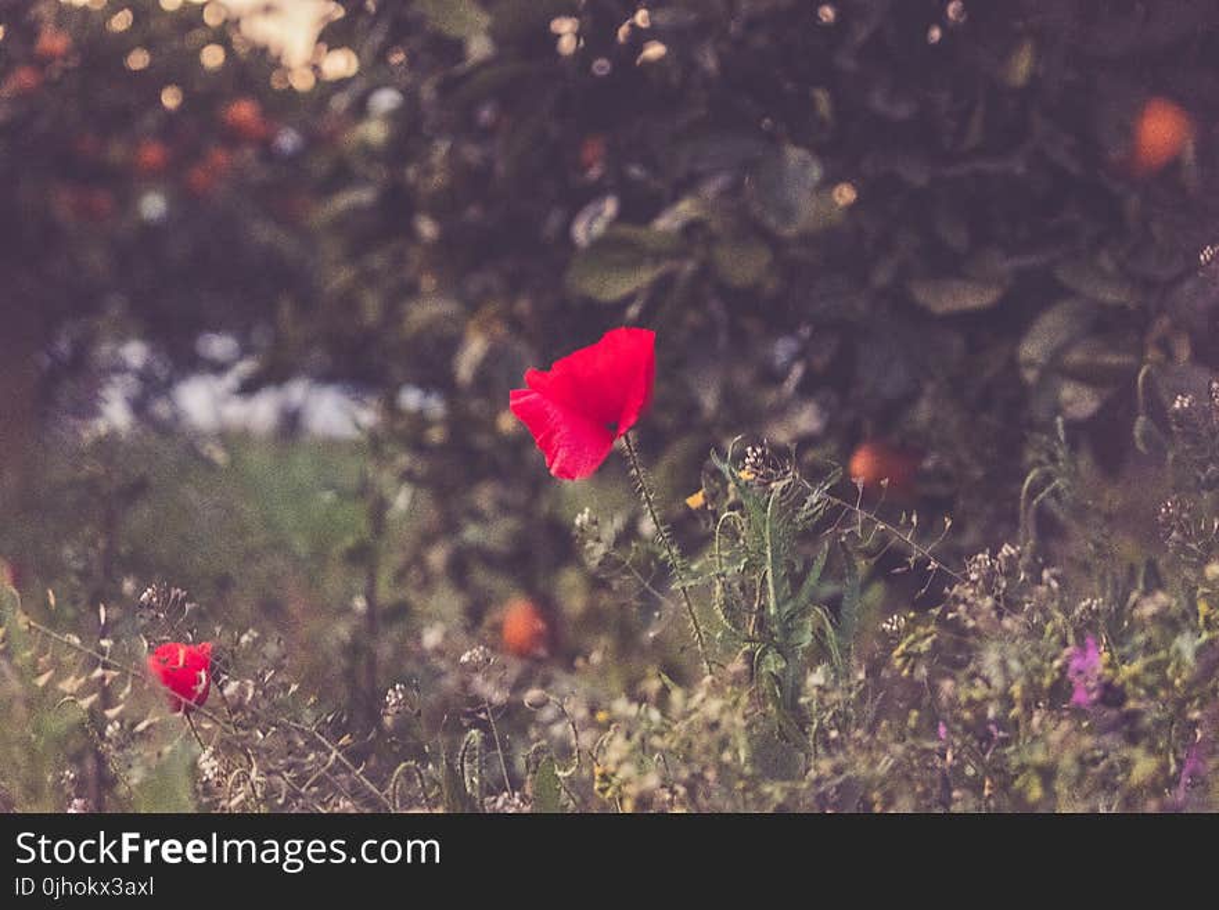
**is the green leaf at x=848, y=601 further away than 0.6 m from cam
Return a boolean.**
True

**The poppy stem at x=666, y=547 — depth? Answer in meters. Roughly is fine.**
1.1 m

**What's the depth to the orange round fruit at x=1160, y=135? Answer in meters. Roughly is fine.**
1.5 m

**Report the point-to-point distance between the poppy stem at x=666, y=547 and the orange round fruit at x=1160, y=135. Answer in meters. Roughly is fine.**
0.6 m

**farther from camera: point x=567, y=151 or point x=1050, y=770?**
Point x=567, y=151

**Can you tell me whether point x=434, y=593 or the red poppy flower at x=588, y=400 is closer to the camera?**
The red poppy flower at x=588, y=400

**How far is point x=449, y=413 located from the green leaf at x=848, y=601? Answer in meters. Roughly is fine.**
0.9 m

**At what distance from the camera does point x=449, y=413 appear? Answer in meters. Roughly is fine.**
1.9 m

